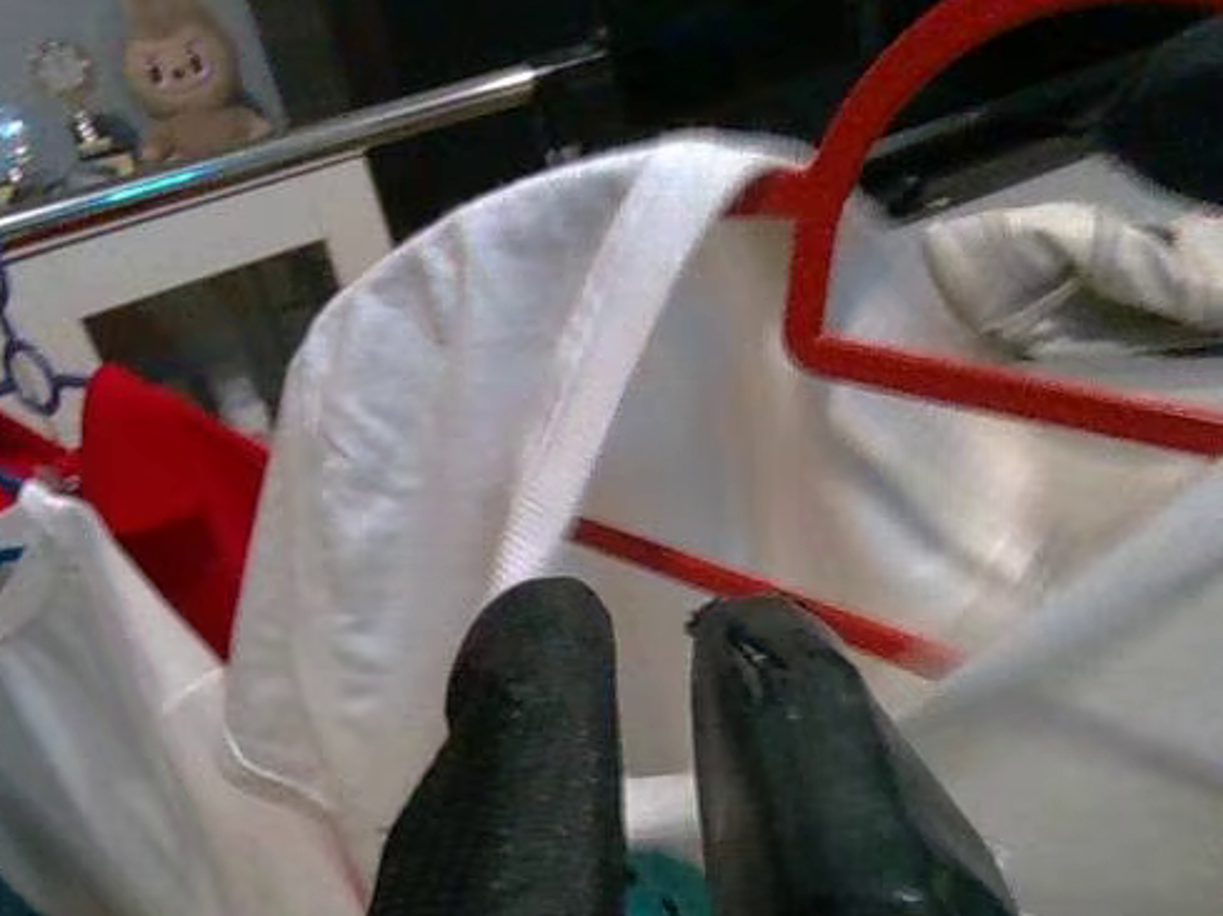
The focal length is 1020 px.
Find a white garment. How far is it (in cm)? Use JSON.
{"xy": [1059, 281], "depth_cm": 49.3}
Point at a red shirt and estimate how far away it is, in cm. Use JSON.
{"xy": [171, 476], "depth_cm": 47.8}
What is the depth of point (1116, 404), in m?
0.148
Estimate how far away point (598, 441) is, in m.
0.183
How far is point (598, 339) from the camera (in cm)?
18.8
